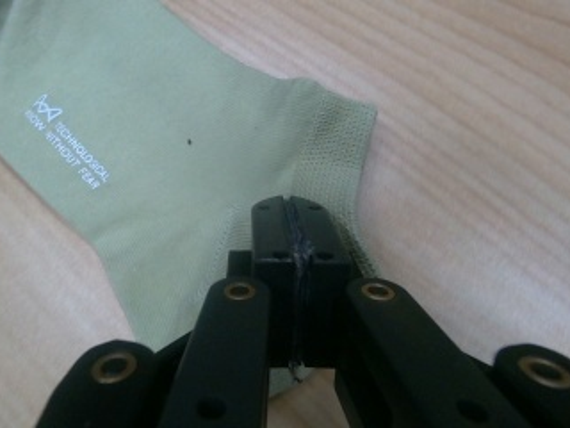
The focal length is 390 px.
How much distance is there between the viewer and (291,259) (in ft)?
0.248

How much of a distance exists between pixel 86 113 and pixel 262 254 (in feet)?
0.300

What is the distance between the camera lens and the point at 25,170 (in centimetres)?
12.0

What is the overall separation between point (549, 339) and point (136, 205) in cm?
12.1

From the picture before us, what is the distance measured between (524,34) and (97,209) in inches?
5.96

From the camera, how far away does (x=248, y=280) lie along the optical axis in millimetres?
75

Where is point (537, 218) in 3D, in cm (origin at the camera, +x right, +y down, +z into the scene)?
(7.2, 0.1, 11.8)

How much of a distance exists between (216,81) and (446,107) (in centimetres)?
7.6

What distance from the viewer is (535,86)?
13.1 cm

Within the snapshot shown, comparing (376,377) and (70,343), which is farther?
(70,343)

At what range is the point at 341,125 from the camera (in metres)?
0.124

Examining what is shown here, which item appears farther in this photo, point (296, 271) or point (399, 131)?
point (399, 131)

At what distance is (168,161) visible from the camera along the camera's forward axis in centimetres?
12.2

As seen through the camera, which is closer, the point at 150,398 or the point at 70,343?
the point at 150,398

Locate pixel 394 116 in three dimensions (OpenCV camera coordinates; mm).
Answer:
(35, -31, 128)

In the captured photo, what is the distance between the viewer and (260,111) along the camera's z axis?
0.128 m

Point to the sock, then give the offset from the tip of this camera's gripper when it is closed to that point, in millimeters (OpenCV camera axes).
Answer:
[164, 150], offset (-37, -27, 10)

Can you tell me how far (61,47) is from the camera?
13.5 centimetres
